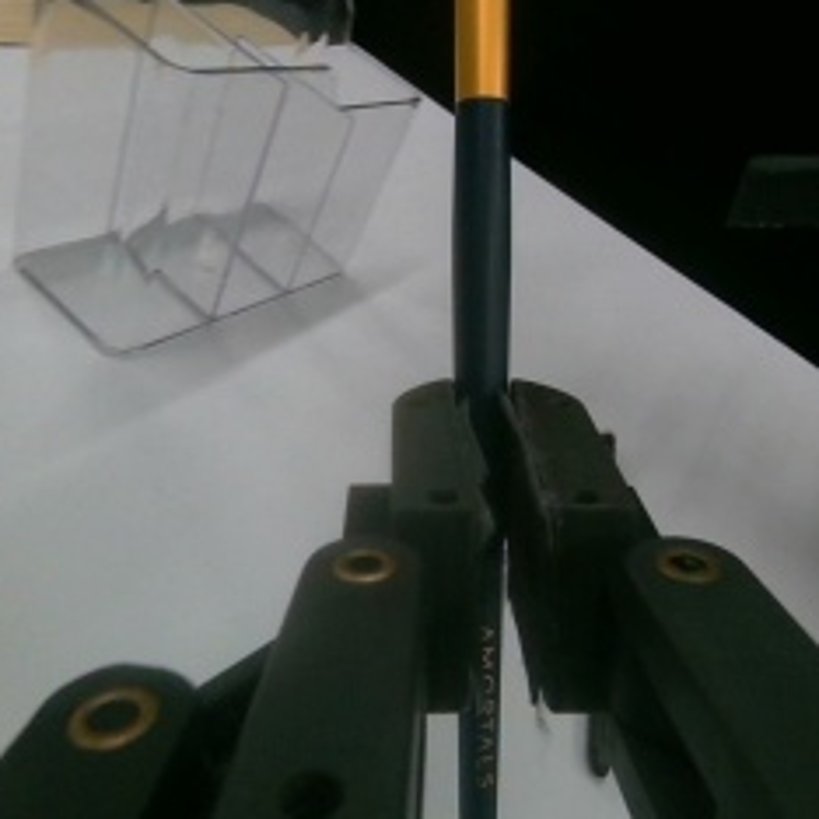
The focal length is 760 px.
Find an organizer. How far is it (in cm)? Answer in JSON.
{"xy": [215, 124], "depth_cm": 21.1}
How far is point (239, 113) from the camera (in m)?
0.216
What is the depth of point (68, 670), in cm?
17.4
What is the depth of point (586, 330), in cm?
39.4
